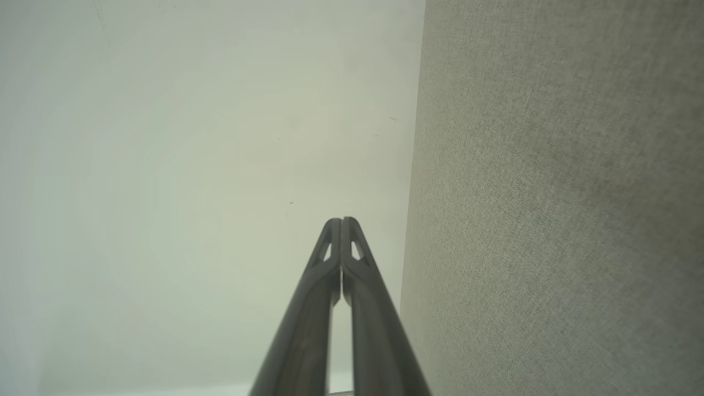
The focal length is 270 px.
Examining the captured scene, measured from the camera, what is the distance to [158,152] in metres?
0.40
